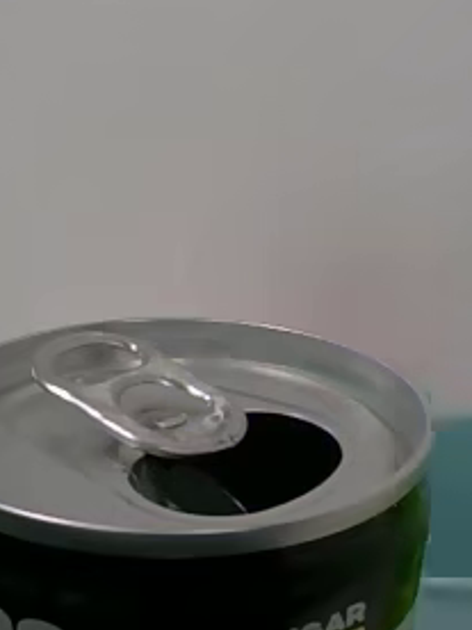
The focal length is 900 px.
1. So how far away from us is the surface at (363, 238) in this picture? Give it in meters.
0.497
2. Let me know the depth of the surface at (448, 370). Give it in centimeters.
47.8
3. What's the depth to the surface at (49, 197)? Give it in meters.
0.718
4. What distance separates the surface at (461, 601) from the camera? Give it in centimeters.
29.8
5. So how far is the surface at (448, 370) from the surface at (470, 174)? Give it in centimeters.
10.3
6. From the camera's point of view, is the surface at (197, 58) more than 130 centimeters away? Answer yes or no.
No.
